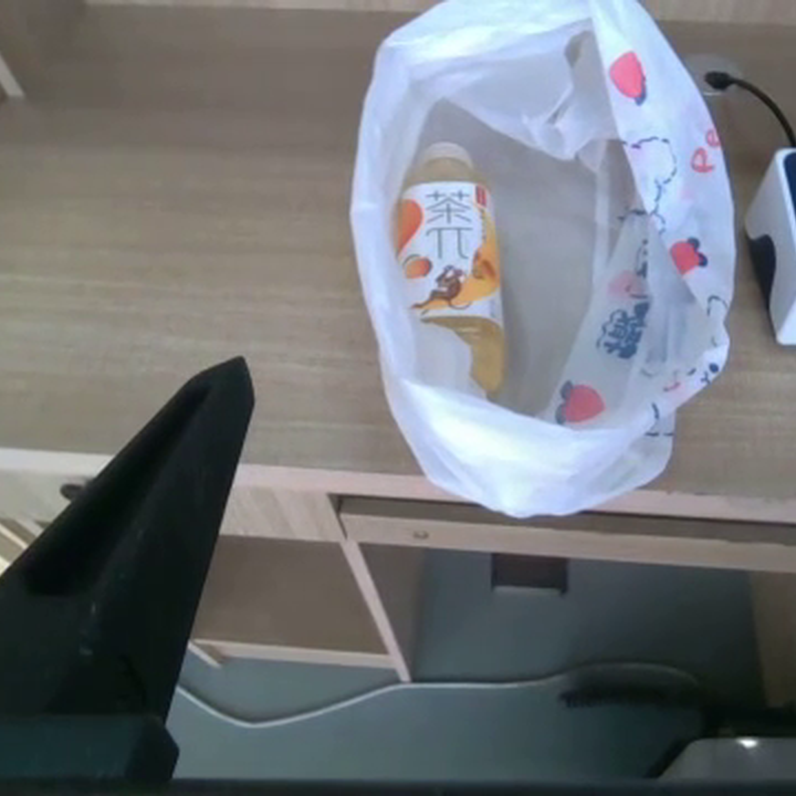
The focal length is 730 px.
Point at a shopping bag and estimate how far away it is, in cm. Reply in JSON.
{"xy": [644, 332], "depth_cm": 44.1}
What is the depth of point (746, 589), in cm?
111.0
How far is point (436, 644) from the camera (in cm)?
106.1
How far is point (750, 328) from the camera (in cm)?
47.3
